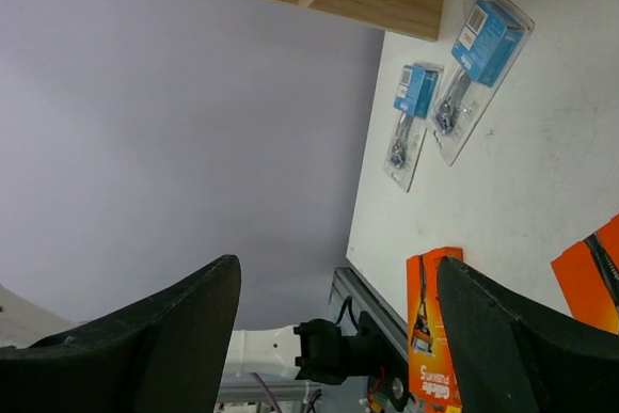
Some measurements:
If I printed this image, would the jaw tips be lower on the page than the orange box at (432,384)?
No.
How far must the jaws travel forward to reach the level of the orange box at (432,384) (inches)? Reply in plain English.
Along the gripper's pointing direction, the orange box at (432,384) lies ahead of the fingertips by 2.9 inches.
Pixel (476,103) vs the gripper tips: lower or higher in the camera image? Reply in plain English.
Pixel (476,103) is higher in the camera image.
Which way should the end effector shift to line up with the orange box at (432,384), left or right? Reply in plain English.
Relative to my fingers, the orange box at (432,384) is on my right.
